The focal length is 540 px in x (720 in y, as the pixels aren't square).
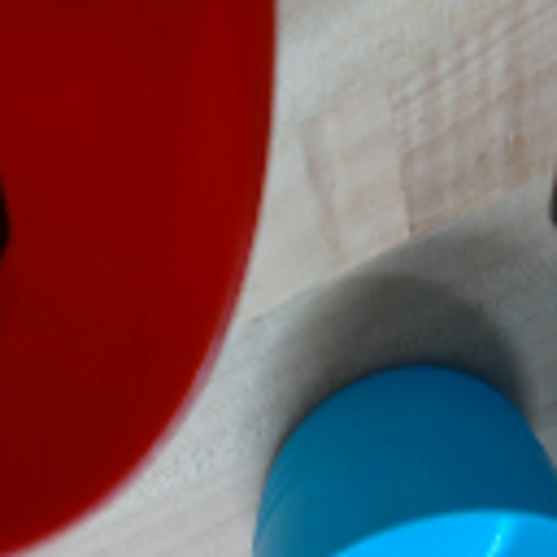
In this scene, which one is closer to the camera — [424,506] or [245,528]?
[424,506]

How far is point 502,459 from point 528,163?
1.97 inches

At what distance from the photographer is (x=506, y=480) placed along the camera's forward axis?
116 mm

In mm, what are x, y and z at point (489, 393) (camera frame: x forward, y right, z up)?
(140, 55, -23)

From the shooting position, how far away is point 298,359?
0.138m

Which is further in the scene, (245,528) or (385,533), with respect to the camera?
(245,528)

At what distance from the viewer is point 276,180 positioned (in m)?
0.118

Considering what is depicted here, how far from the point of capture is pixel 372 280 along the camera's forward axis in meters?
0.132

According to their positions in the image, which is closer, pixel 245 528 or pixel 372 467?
pixel 372 467

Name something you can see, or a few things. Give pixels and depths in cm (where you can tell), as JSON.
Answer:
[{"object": "red cup", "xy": [110, 263]}, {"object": "blue bowl", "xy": [402, 467], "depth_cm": 12.0}]

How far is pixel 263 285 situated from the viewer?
0.129 metres

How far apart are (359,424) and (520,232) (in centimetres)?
5.2

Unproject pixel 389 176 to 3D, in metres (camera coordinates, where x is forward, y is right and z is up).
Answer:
(0.120, 0.025, 0.017)

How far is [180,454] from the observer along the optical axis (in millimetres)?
148

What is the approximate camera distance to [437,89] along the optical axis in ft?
0.371

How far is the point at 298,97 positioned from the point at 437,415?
65 millimetres

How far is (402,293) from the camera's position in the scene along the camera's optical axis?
0.133 m
